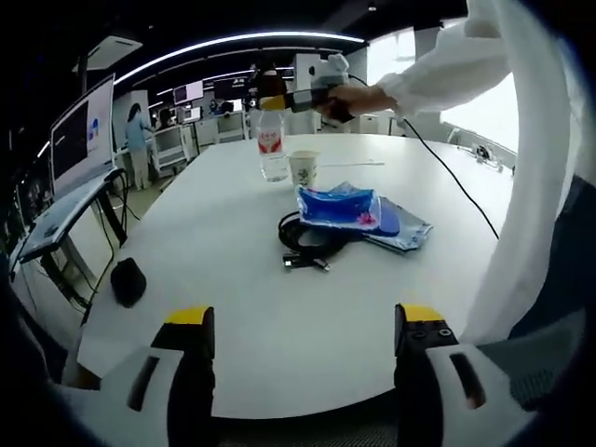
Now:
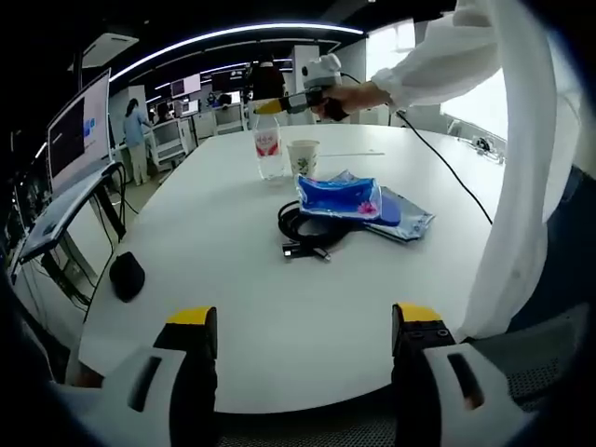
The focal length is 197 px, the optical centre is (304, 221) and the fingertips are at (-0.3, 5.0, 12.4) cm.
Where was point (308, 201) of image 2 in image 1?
[309, 212]
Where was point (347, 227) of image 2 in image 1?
[346, 238]
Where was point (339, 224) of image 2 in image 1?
[338, 235]
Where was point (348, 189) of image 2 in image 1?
[348, 200]
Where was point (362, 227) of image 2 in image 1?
[361, 238]
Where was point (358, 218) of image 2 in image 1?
[358, 229]
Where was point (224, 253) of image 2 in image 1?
[225, 262]
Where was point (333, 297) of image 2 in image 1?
[332, 307]
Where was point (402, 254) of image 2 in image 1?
[400, 264]
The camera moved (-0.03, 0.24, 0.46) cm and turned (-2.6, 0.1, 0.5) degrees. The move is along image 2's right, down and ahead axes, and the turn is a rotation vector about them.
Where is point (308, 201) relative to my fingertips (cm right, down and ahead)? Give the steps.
In image 1: (309, 212)
Lens distortion: small
With the camera's turn undone = (309, 212) rotated by (2.6, -0.1, -0.5) degrees = (309, 203)
Parallax in y = 203 - 201 = 2 px, too small to triangulate
Estimated depth ≈ 30.0 cm
Right of the camera ≈ 0.6 cm
Down from the camera ≈ -3.2 cm
From the fingertips = (right, down, depth) - fingertips = (0.6, -3.2, 30.0) - (-0.3, 5.0, 12.4) = (0.9, -8.2, 17.6) cm
Between the fingers? no
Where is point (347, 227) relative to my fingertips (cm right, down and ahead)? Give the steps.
In image 1: (346, 238)
Lens distortion: small
With the camera's turn undone = (346, 238) rotated by (2.6, -0.1, -0.5) degrees = (346, 229)
Parallax in y = 229 - 227 = 2 px, too small to triangulate
Estimated depth ≈ 28.6 cm
Right of the camera ≈ 6.4 cm
Down from the camera ≈ 0.9 cm
From the fingertips = (right, down, depth) - fingertips = (6.4, 0.9, 28.6) - (-0.3, 5.0, 12.4) = (6.7, -4.1, 16.2) cm
Between the fingers? no
